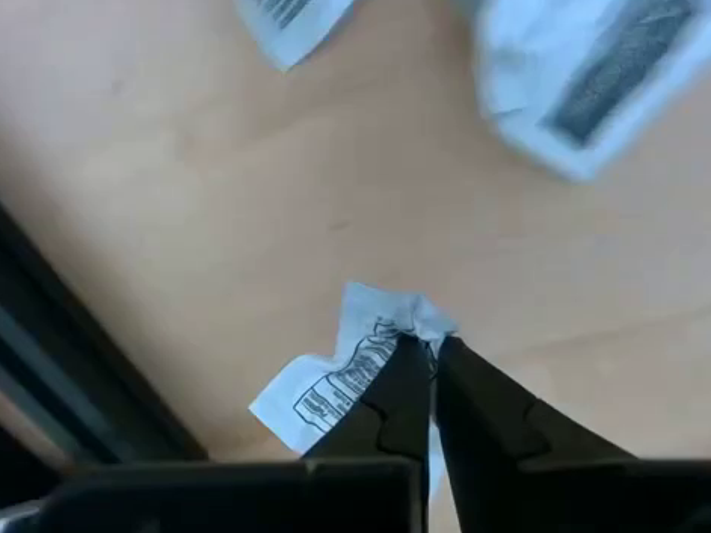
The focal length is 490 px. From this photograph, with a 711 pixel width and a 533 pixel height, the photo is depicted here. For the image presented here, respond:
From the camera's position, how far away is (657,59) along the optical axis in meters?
0.101

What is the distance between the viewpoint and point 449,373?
0.084 metres

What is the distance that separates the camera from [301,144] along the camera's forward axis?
11.6 centimetres

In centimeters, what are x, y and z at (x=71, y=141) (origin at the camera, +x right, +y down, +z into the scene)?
(-6.6, -2.9, 11.7)

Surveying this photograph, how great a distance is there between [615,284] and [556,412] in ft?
0.269

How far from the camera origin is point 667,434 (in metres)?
0.165

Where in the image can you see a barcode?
[332,388]

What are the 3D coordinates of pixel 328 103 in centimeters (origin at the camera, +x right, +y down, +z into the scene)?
(-0.6, -3.7, 11.1)

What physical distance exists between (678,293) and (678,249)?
0.049 ft

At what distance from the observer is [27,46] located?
107mm

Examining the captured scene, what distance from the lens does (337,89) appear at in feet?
0.360

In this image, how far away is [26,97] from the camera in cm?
11.2

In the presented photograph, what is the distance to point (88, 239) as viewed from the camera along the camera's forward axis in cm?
12.9

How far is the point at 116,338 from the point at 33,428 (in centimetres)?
4.7

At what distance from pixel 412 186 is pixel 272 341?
6.2cm

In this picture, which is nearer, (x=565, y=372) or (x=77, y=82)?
(x=77, y=82)

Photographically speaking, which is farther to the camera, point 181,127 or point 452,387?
point 181,127
